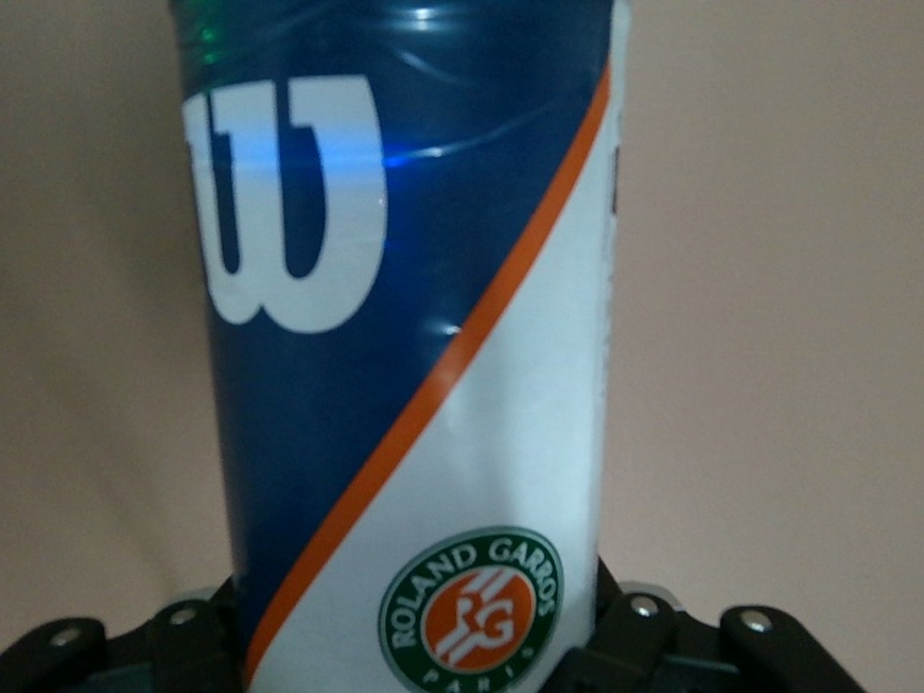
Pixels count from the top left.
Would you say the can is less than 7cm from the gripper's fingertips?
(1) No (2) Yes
(1) No
